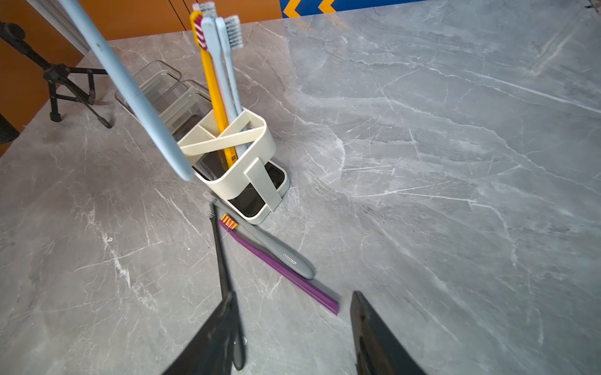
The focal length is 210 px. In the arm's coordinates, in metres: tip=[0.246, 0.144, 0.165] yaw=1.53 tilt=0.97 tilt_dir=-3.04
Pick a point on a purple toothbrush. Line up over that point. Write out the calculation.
Purple toothbrush: pixel (312, 291)
Where the gripper would land: (322, 303)
Offset right in the picture ~ -0.009 m
Offset up in the picture ~ 0.011 m
Picture right, in the arm's axes = (cos(yaw), sin(yaw)) = (cos(1.53), sin(1.53)) = (0.041, 0.999)
Picture up, in the arm's axes = (-sin(yaw), cos(yaw)) = (-0.999, 0.041)
Move = offset right * picture right + offset up * picture up = -0.009 * (0.041, 0.999) + 0.011 * (-0.999, 0.041) = (-0.011, -0.009) m
New position = tip + move = (0.246, 0.144) + (-0.011, -0.009) = (0.235, 0.135) m
Distance to move = sqrt((-0.011)**2 + (-0.009)**2) = 0.014 m
Lined up to begin with (within 0.02 m)? 0.014 < 0.02, so yes
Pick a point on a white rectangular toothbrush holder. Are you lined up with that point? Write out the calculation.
White rectangular toothbrush holder: pixel (234, 181)
Where the gripper would land: (322, 303)
Offset right in the picture ~ -0.070 m
Offset up in the picture ~ 0.094 m
Picture right, in the arm's axes = (cos(yaw), sin(yaw)) = (cos(1.53), sin(1.53)) = (0.041, 0.999)
Picture up, in the arm's axes = (-sin(yaw), cos(yaw)) = (-0.999, 0.041)
Move = offset right * picture right + offset up * picture up = -0.070 * (0.041, 0.999) + 0.094 * (-0.999, 0.041) = (-0.097, -0.066) m
New position = tip + move = (0.246, 0.144) + (-0.097, -0.066) = (0.149, 0.078) m
Distance to move = sqrt((-0.097)**2 + (-0.066)**2) = 0.117 m
Lined up (within 0.02 m)? 0.117 >= 0.02, so no
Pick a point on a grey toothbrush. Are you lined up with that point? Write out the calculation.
Grey toothbrush: pixel (290, 259)
Where the gripper would land: (322, 303)
Offset right in the picture ~ -0.037 m
Offset up in the picture ~ 0.043 m
Picture right, in the arm's axes = (cos(yaw), sin(yaw)) = (cos(1.53), sin(1.53)) = (0.041, 0.999)
Picture up, in the arm's axes = (-sin(yaw), cos(yaw)) = (-0.999, 0.041)
Move = offset right * picture right + offset up * picture up = -0.037 * (0.041, 0.999) + 0.043 * (-0.999, 0.041) = (-0.044, -0.035) m
New position = tip + move = (0.246, 0.144) + (-0.044, -0.035) = (0.202, 0.109) m
Distance to move = sqrt((-0.044)**2 + (-0.035)**2) = 0.056 m
Lined up (within 0.02 m)? 0.056 >= 0.02, so no
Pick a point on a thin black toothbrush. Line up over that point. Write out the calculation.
Thin black toothbrush: pixel (219, 253)
Where the gripper would land: (322, 303)
Offset right in the picture ~ -0.128 m
Offset up in the picture ~ 0.052 m
Picture right, in the arm's axes = (cos(yaw), sin(yaw)) = (cos(1.53), sin(1.53)) = (0.041, 0.999)
Picture up, in the arm's axes = (-sin(yaw), cos(yaw)) = (-0.999, 0.041)
Move = offset right * picture right + offset up * picture up = -0.128 * (0.041, 0.999) + 0.052 * (-0.999, 0.041) = (-0.057, -0.126) m
New position = tip + move = (0.246, 0.144) + (-0.057, -0.126) = (0.189, 0.018) m
Distance to move = sqrt((-0.057)**2 + (-0.126)**2) = 0.138 m
Lined up to begin with (within 0.02 m)? 0.138 >= 0.02, so no
